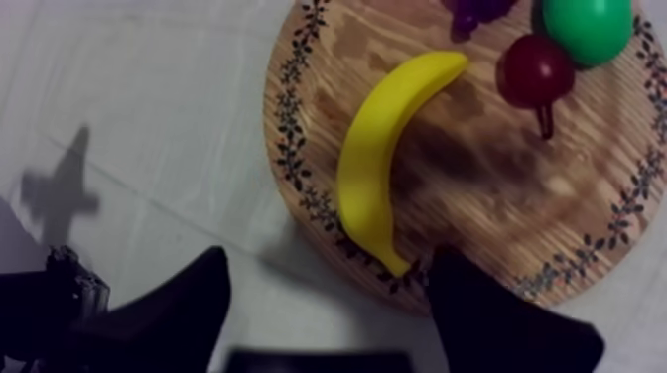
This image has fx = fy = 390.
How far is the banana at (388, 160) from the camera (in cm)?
24.1
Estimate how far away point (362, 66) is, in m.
0.265
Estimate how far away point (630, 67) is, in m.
0.208
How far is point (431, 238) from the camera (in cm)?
24.4
